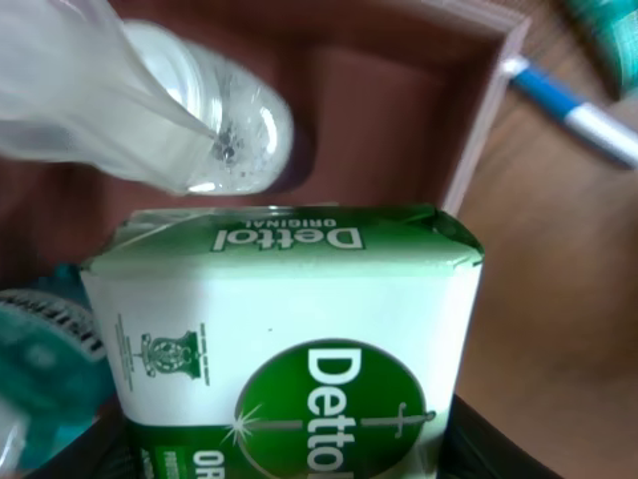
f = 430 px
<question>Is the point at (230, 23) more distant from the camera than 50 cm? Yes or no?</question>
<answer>No</answer>
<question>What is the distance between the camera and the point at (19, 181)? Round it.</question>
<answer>~26 cm</answer>
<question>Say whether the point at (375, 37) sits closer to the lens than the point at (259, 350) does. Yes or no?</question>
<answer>No</answer>
